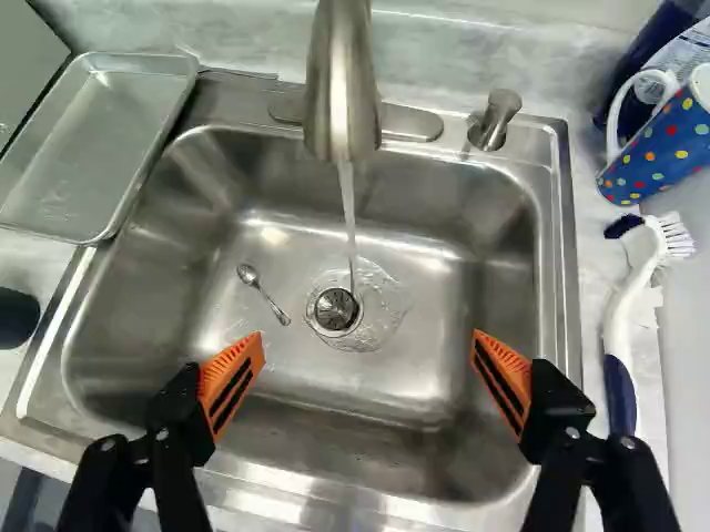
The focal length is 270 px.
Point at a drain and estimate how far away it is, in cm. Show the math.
Pixel: (336, 313)
Edges: (314, 309), (358, 309)
Span in pixels = 358 − 314 = 44 px
Physical span ≈ 8.9 cm
Depth = focal length × physical span ÷ span in pixels = 270 × 8.9 ÷ 44 = 54.6 cm
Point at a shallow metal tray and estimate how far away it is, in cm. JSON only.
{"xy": [74, 169], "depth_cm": 37.3}
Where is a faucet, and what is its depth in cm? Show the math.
Pixel: (341, 105)
Edges: (306, 80), (374, 80)
Span in pixels = 374 − 306 = 68 px
Physical span ≈ 4.3 cm
Depth = focal length × physical span ÷ span in pixels = 270 × 4.3 ÷ 68 = 17.1 cm
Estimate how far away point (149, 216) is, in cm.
37.1
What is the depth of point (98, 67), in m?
0.423
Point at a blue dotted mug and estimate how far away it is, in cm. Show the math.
Pixel: (637, 174)
Edges: (653, 69), (653, 193)
Span in pixels = 193 − 69 = 124 px
Physical span ≈ 13.2 cm
Depth = focal length × physical span ÷ span in pixels = 270 × 13.2 ÷ 124 = 28.7 cm
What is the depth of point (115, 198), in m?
0.353
